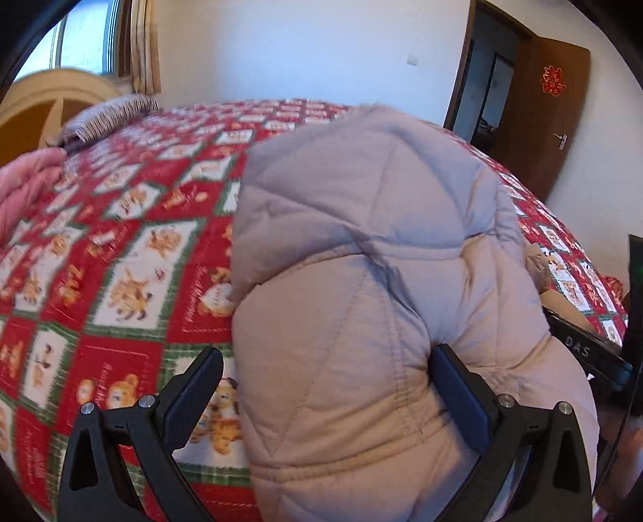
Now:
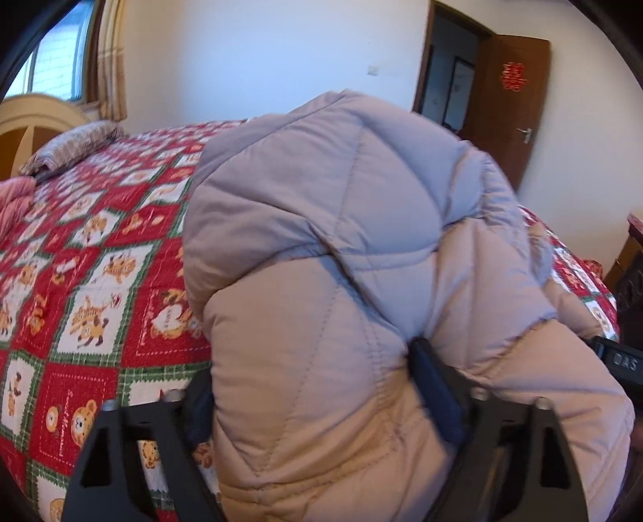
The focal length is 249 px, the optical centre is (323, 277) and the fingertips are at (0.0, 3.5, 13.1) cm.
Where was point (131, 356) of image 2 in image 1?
[177, 332]
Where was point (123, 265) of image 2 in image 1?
[168, 240]
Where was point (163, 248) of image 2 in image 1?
[209, 225]
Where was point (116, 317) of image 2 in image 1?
[160, 292]
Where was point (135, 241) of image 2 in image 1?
[178, 216]
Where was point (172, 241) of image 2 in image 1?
[218, 218]
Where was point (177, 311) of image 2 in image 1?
[226, 290]
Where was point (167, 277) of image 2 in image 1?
[215, 255]
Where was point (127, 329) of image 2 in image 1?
[173, 305]
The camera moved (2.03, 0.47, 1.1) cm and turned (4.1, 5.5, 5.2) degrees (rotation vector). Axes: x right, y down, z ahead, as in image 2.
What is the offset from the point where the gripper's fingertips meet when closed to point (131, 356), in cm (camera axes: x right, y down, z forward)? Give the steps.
Same point in image 1: (177, 332)
Lens distortion: too large to triangulate
Depth by eye ≈ 13.1 cm
Right of the camera ≈ -13.7 cm
Down from the camera ≈ 5.7 cm
From the fingertips = (right, down, depth) − fingertips = (-13.7, 5.7, 13.1) − (0.0, 3.5, 13.1) = (-13.7, 2.2, 0.0) cm
Between the fingers? no
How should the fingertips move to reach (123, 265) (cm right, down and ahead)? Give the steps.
Same point in image 1: (168, 240)
Lens distortion: too large to triangulate
Depth by eye ≈ 19.5 cm
Right of the camera ≈ -20.7 cm
Down from the camera ≈ -1.2 cm
From the fingertips = (right, down, depth) − fingertips = (-20.7, -1.2, 19.5) − (0.0, 3.5, 13.1) = (-20.7, -4.7, 6.4) cm
Between the fingers? no
